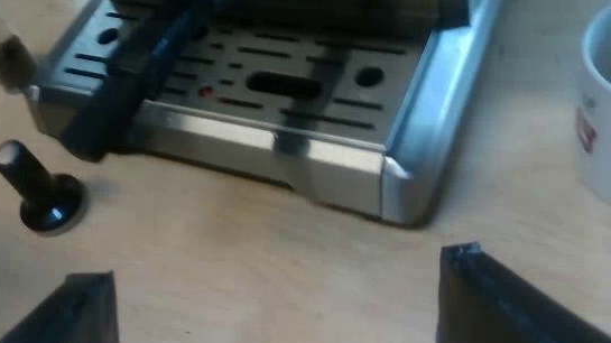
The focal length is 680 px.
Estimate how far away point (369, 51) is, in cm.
45.9
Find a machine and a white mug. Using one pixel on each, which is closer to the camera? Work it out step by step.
Machine: at (229, 144), depth ≈ 45.6 cm
White mug: at (594, 110), depth ≈ 37.0 cm
Depths: 37.0 < 45.6
Closer to the camera: white mug
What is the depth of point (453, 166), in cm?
45.6
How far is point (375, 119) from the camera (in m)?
0.422
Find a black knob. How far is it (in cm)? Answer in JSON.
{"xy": [39, 188], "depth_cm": 49.2}
